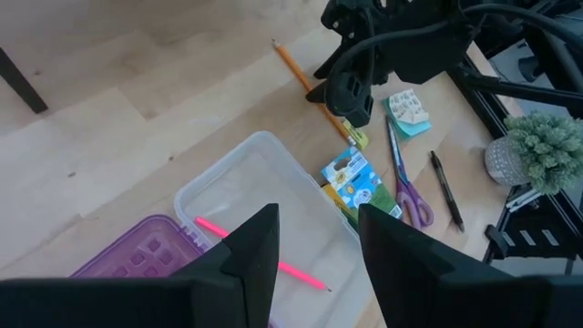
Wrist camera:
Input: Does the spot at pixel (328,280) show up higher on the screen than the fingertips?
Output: no
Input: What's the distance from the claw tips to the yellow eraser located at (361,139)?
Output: 33.4 cm
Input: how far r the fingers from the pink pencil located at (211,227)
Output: 21.0 cm
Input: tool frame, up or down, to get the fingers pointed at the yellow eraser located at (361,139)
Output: down
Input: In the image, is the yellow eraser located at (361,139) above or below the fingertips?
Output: above
